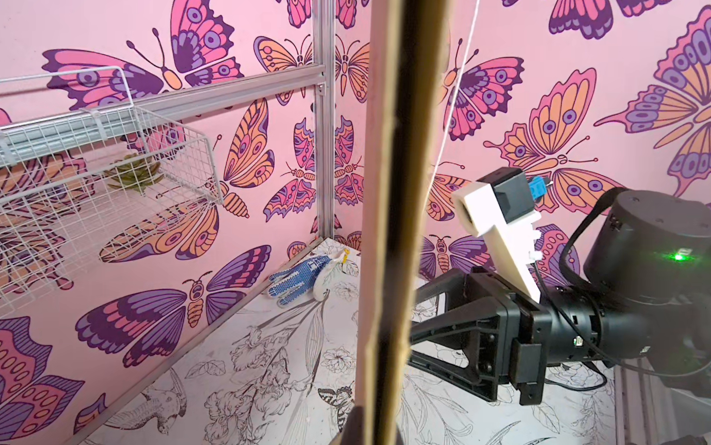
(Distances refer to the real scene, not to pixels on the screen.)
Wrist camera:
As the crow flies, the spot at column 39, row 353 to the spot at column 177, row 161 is 30.4 centimeters.
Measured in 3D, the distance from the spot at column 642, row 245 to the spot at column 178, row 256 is 63.5 centimeters.
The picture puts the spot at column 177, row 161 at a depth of 55.3 centimeters.
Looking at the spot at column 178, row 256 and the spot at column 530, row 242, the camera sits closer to the spot at column 530, row 242.
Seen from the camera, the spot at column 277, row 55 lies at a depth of 66.0 centimeters.
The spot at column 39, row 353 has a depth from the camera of 45.7 centimeters.
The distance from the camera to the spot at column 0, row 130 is 35.3 centimeters.
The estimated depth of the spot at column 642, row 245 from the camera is 20.5 centimeters.
